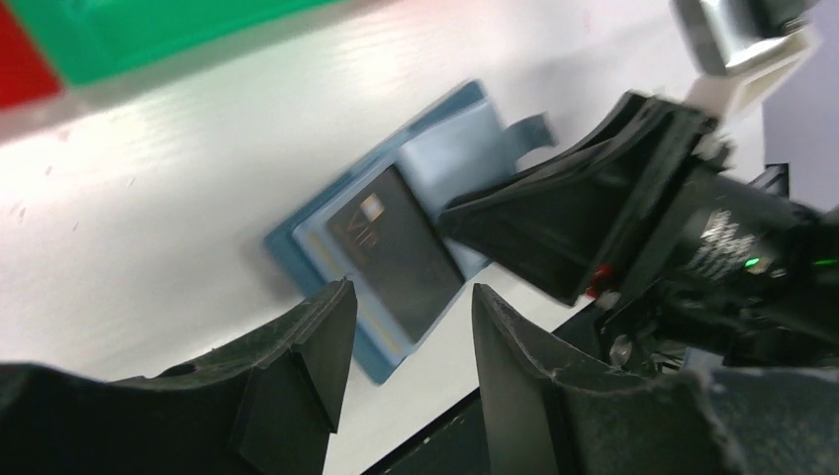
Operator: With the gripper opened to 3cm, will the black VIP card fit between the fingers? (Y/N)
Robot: N
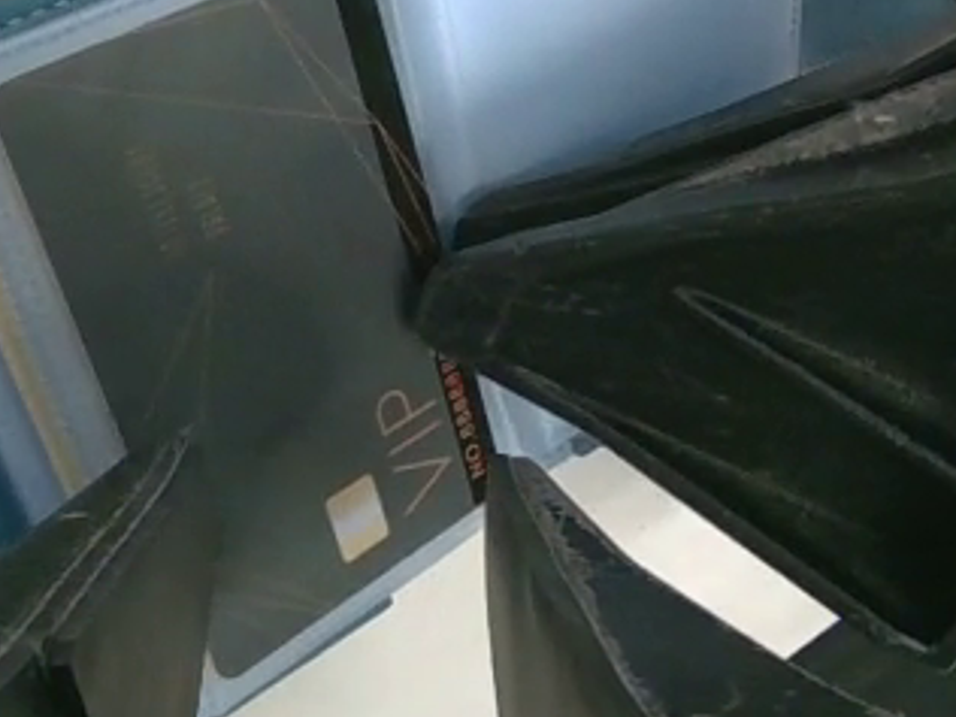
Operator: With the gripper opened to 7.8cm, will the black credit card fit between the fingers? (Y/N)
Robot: Y
